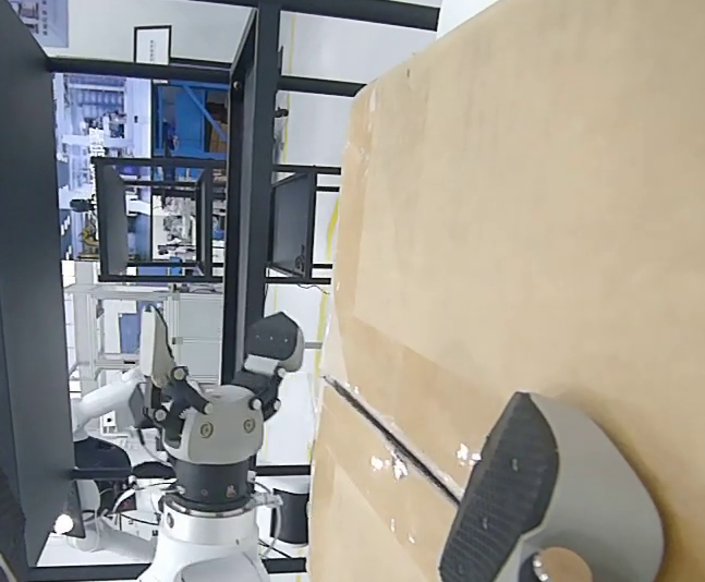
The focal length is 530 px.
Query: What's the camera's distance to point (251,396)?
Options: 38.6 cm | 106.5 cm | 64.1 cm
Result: 38.6 cm
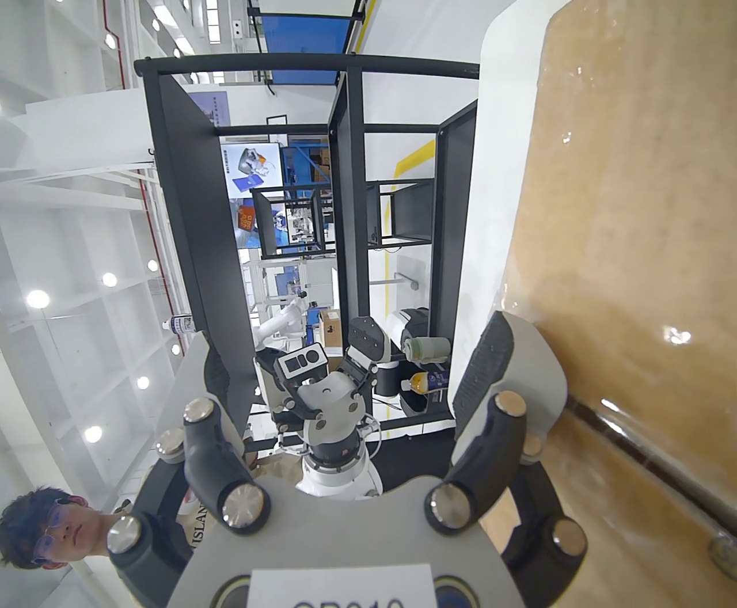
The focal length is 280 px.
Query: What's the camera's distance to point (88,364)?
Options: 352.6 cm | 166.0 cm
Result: 352.6 cm
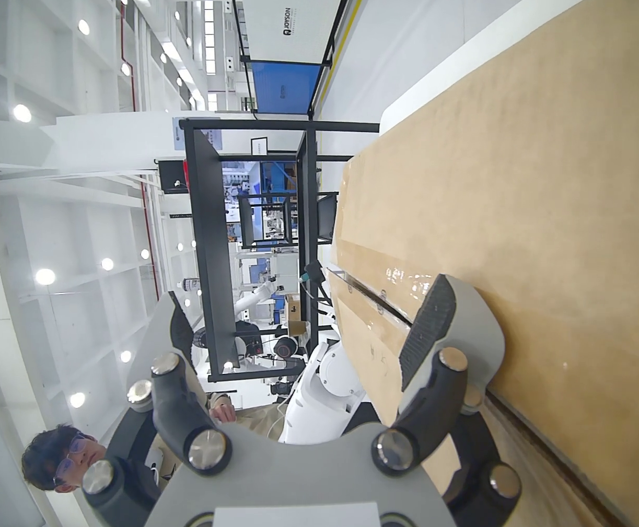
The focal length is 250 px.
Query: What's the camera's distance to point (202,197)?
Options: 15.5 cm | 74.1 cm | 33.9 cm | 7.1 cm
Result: 74.1 cm
